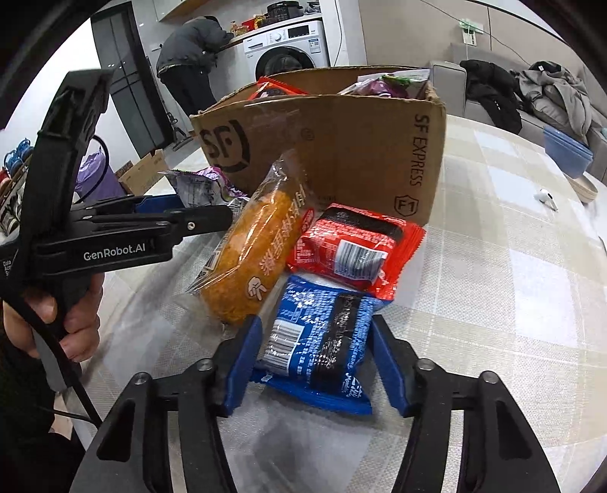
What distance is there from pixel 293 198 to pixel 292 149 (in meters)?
0.043

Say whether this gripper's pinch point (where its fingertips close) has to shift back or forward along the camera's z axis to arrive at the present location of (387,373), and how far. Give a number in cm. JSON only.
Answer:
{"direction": "back", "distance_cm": 4.7}

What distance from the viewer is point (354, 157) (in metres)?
0.155

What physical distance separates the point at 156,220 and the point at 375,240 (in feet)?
0.437

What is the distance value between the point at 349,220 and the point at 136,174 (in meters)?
1.596

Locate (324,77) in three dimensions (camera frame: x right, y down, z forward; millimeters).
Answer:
(14, -237, 226)

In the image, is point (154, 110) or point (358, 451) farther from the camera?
point (154, 110)

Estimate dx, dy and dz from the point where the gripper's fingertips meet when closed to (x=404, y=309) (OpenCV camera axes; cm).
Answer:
(5.9, -0.6, 1.5)

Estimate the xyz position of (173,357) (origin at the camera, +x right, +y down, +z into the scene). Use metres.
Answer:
(-0.110, 0.074, 0.146)

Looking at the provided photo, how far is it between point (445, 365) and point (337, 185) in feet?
0.500

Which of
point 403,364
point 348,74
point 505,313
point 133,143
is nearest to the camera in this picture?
point 403,364

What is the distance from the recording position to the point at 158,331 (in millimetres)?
163

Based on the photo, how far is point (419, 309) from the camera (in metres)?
0.142

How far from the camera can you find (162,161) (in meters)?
1.253

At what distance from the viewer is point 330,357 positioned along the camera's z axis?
0.349 feet

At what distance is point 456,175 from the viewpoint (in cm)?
22.5

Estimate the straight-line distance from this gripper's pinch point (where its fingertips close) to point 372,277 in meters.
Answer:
0.046

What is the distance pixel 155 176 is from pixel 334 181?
1617 millimetres

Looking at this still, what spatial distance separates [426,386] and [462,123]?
0.496 metres

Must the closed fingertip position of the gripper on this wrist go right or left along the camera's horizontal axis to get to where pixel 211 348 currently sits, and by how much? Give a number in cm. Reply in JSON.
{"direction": "left", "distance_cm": 7.5}

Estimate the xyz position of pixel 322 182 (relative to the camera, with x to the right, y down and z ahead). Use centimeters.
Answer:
(0.7, -6.5, 18.1)

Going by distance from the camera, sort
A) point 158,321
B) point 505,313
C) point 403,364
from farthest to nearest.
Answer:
1. point 158,321
2. point 505,313
3. point 403,364

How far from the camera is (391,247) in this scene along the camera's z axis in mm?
138

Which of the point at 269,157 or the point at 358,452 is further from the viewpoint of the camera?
the point at 269,157

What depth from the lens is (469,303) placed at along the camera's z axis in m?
0.135

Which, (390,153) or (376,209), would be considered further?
(376,209)

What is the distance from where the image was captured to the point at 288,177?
6.27 inches
